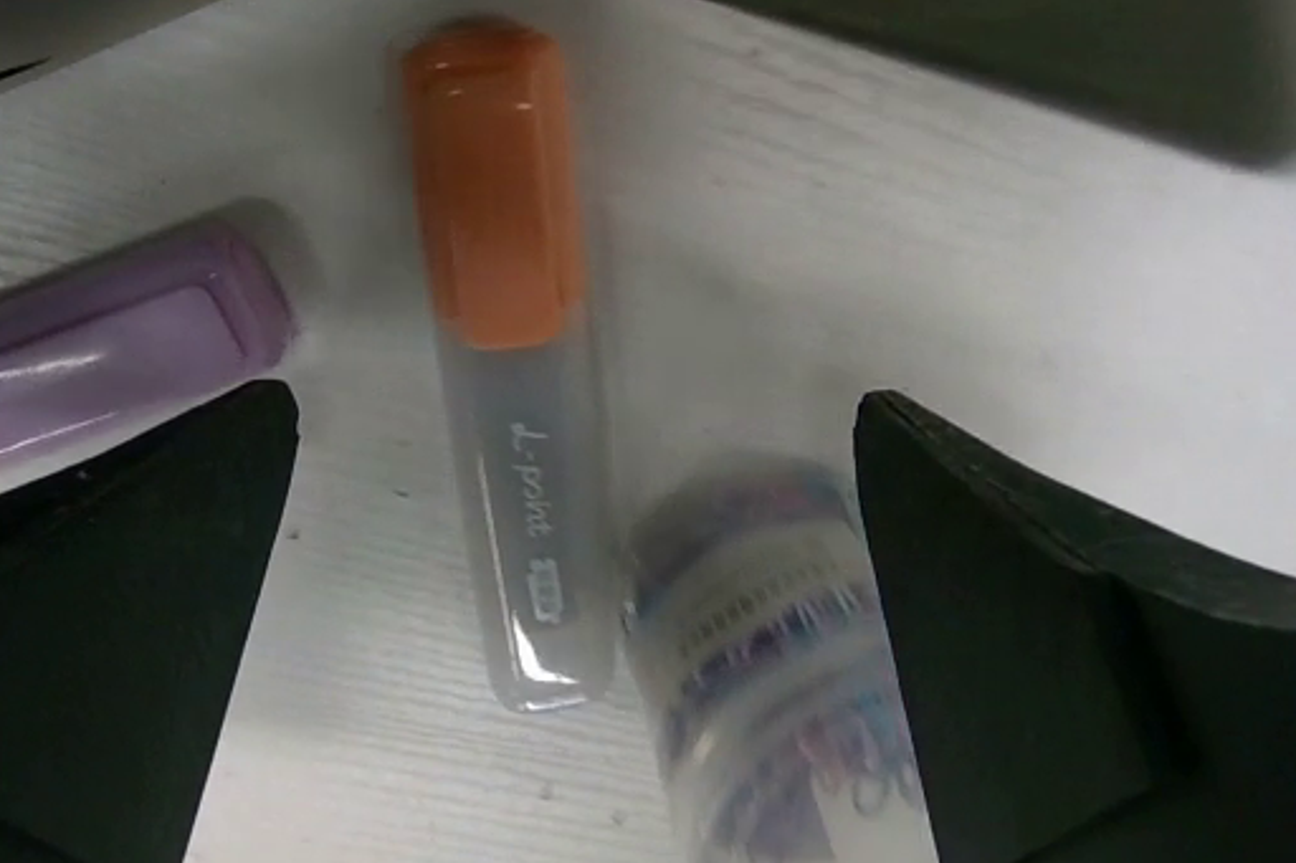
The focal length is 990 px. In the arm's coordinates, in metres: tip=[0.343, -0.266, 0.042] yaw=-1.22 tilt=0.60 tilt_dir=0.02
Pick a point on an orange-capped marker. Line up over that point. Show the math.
Orange-capped marker: pixel (510, 353)
Going straight down, the gripper lands at: (559, 382)
Offset right in the image ~ -0.008 m
Offset up in the image ~ 0.006 m
Image right, in the arm's axes = (cos(yaw), sin(yaw)) = (cos(-1.22), sin(-1.22)) = (0.344, -0.939)
Image up, in the arm's axes = (-sin(yaw), cos(yaw)) = (0.939, 0.344)
Move = offset right * image right + offset up * image up = -0.008 * (0.344, -0.939) + 0.006 * (0.939, 0.344) = (0.003, 0.010) m
Goal = tip + move = (0.343, -0.266) + (0.003, 0.010) = (0.346, -0.256) m
Distance to move = sqrt(0.003**2 + 0.010**2) = 0.010 m
Lined up already (within 0.02 m)? 0.010 < 0.02, so yes
